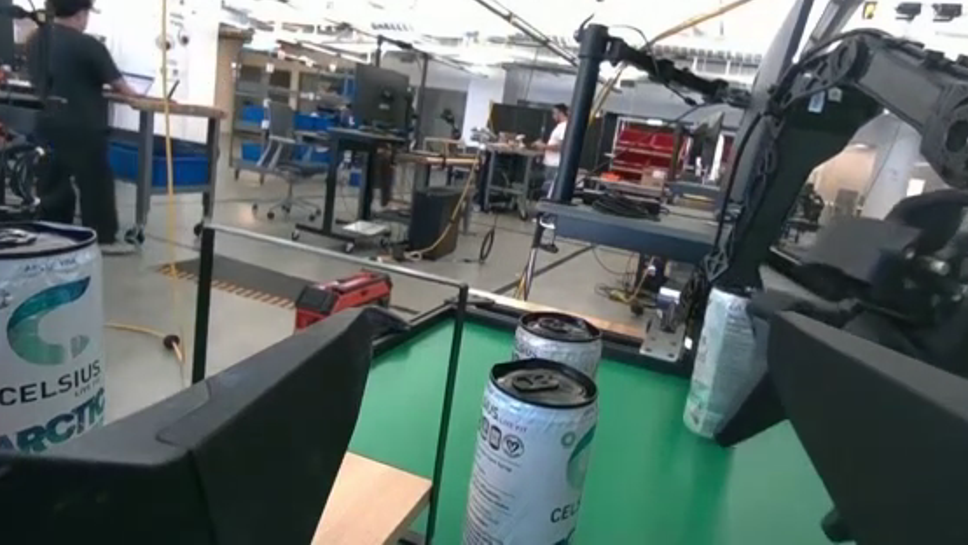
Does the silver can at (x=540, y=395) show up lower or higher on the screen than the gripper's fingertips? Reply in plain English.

In the image, the silver can at (x=540, y=395) appears lower than the gripper's fingertips.

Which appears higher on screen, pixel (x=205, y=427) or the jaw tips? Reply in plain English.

The jaw tips are higher in the photo.

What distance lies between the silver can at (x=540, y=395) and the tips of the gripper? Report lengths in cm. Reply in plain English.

The distance separating the silver can at (x=540, y=395) from the fingertips is 16.3 centimeters.

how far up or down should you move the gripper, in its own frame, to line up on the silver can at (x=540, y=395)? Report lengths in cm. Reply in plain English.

In gripper coordinates, the vertical correction needed to align with the silver can at (x=540, y=395) is 10.4 centimeters down.

